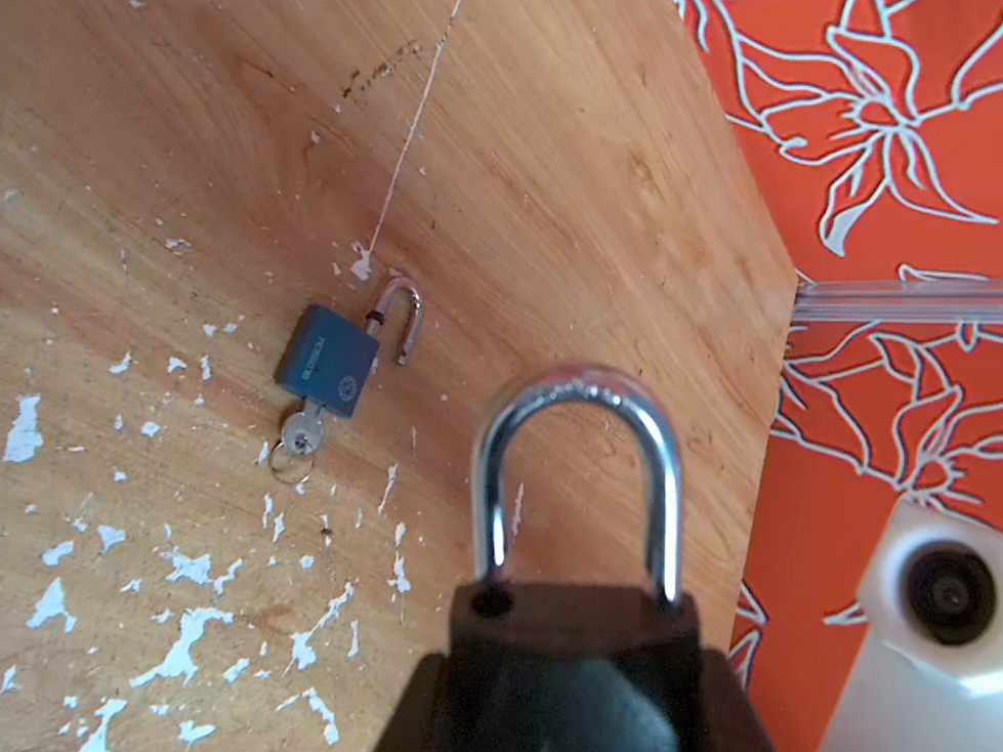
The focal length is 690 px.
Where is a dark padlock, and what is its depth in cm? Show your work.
Position in the image: (573, 683)
Endpoints: (452, 610), (695, 610)
Size in pixels = 695 - 452 = 243 px
Real size: about 3.1 cm
Depth = focal length * real size / size in pixels = 690 * 3.1 / 243 = 8.8 cm
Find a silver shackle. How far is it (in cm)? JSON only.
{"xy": [573, 384], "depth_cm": 8.5}
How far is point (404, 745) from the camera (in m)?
0.075
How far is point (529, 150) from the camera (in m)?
0.427
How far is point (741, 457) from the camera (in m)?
0.696
